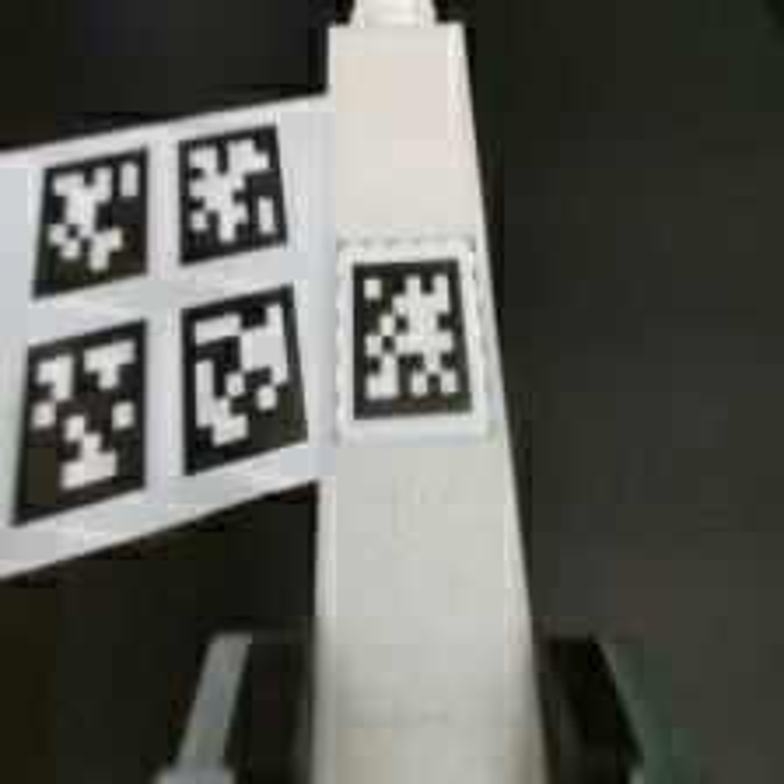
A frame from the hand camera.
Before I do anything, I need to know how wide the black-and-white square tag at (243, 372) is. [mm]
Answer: 45mm.
